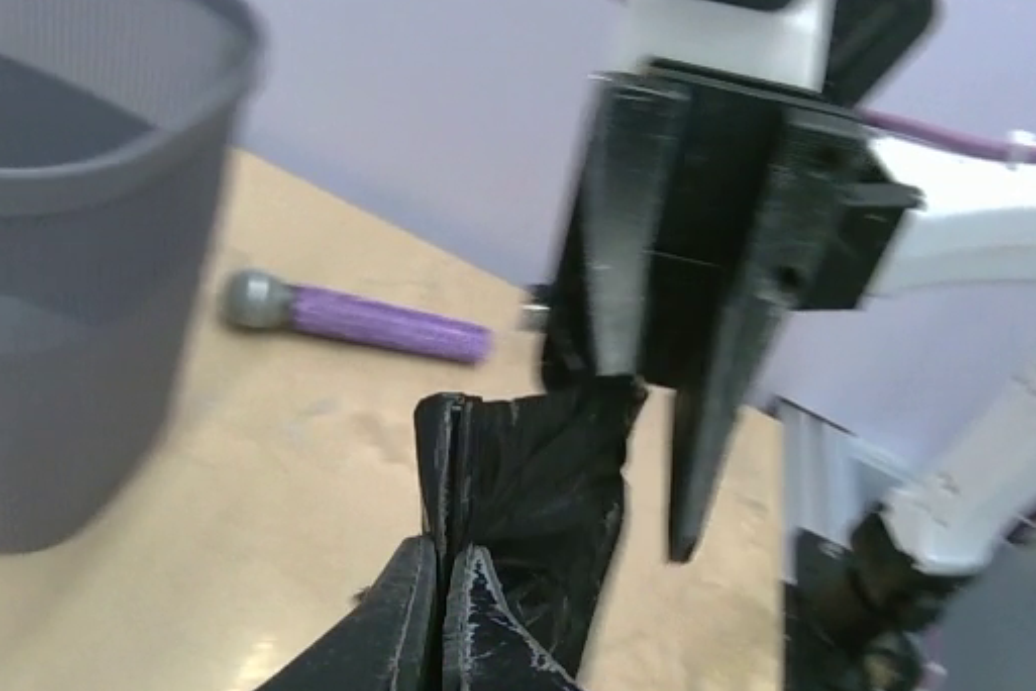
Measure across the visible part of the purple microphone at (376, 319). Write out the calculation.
True size ≈ 23.9 cm
Opposite edges: (224, 296), (489, 337)
Size in pixels = √((489 − 224)² + (337 − 296)²) = 268 px
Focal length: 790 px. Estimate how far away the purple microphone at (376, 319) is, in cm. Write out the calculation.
Depth = focal length × true size ÷ size in pixels = 790 × 23.9 ÷ 268 = 70.5 cm
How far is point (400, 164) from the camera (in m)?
0.837
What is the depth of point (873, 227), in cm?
29.9
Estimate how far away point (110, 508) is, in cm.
53.0
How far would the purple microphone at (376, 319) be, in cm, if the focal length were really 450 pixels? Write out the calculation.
Depth = focal length × true size ÷ size in pixels = 450 × 23.9 ÷ 268 = 40.1 cm
